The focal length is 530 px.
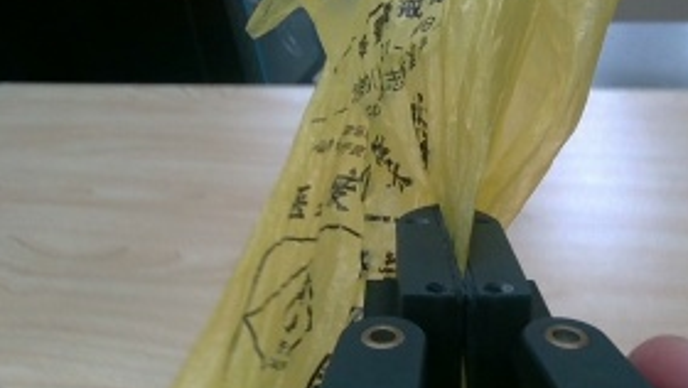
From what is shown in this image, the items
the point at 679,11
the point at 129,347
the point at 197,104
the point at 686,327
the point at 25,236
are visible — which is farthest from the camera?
the point at 679,11

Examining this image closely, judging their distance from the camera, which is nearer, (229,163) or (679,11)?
(229,163)

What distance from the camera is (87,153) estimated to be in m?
0.49

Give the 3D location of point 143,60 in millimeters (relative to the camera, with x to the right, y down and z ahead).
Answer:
(-516, -348, 1464)

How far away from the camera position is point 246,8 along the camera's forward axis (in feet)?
5.21

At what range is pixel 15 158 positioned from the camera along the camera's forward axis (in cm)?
50.5

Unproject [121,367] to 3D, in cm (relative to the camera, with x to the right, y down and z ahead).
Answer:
(-11.4, 9.0, 28.2)

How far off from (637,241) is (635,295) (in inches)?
1.72

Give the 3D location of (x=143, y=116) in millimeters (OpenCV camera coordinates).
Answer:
(-190, -74, 537)

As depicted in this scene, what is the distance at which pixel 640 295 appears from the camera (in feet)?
0.84

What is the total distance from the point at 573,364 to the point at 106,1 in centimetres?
153.7

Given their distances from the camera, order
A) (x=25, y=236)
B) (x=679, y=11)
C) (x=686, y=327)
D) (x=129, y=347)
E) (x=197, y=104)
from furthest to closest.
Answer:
(x=679, y=11), (x=197, y=104), (x=25, y=236), (x=129, y=347), (x=686, y=327)

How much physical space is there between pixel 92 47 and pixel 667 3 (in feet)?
4.94

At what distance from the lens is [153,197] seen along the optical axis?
0.41 m

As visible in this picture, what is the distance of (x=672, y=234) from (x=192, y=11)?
132.8 centimetres

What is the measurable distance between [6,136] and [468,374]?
58.7 cm

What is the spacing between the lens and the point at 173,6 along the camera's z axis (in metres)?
1.37

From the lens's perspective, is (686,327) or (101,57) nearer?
(686,327)

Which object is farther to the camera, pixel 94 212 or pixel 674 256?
pixel 94 212

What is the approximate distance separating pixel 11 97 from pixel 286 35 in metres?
1.31

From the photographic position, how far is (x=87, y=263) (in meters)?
0.36

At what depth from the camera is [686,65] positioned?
187.7 cm

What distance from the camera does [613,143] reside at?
14.66 inches
